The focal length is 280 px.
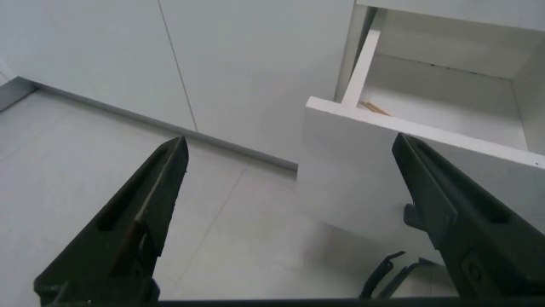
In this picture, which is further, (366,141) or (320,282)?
(320,282)

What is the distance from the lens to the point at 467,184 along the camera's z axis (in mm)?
91

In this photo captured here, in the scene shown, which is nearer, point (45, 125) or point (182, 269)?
point (182, 269)

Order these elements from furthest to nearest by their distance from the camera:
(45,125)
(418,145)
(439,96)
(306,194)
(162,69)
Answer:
(45,125) > (162,69) > (439,96) > (306,194) > (418,145)

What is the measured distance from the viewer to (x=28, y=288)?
0.681m

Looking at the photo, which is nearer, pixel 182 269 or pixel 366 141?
pixel 366 141

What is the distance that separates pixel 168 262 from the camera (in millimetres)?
725

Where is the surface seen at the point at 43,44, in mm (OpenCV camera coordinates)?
(-678, -331, 807)

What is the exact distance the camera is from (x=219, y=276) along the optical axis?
2.302 ft

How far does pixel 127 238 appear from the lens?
7.6cm

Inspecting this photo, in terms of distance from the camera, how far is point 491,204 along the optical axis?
3.27 inches

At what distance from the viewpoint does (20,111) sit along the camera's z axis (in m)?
1.051

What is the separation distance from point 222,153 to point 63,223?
1.640ft

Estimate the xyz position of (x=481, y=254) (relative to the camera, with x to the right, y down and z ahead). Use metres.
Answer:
(0.058, 0.027, 0.076)

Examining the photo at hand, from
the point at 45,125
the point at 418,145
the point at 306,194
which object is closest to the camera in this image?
the point at 418,145

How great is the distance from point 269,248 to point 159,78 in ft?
1.780

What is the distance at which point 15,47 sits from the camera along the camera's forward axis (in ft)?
2.853

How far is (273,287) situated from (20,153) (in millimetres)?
962

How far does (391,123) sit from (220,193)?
2.161ft

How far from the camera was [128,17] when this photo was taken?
624 mm

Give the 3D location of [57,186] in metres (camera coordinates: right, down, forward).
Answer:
(-0.676, 0.092, 0.855)

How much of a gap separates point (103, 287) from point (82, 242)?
0.059 ft

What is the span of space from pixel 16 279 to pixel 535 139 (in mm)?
1178
